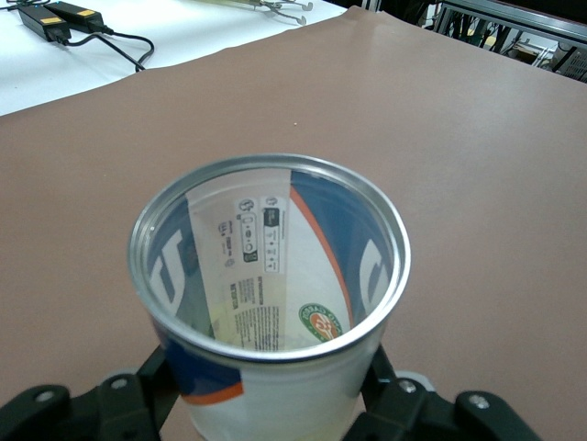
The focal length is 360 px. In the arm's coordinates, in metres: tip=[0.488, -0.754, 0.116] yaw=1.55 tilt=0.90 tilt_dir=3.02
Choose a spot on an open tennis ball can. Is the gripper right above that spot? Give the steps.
Open tennis ball can: at (271, 277)
Where the gripper would land: (262, 434)
Gap right in the image ≈ -0.004 m
Gap up in the image ≈ 0.021 m
Image right, in the arm's axes = (cos(yaw), sin(yaw)) = (cos(1.55), sin(1.55)) = (0.021, 1.000)
Image up, in the arm's axes = (-sin(yaw), cos(yaw)) = (-1.000, 0.021)
Move = gap right × image right + gap up × image up = -0.004 × (0.021, 1.000) + 0.021 × (-1.000, 0.021) = (-0.021, -0.004) m
Target = tip + move = (0.488, -0.754) + (-0.021, -0.004) = (0.467, -0.758) m
Length of the move = √((-0.021)² + (-0.004)²) = 0.021 m
Lined up (within 0.02 m)? 0.021 ≥ 0.02, so no
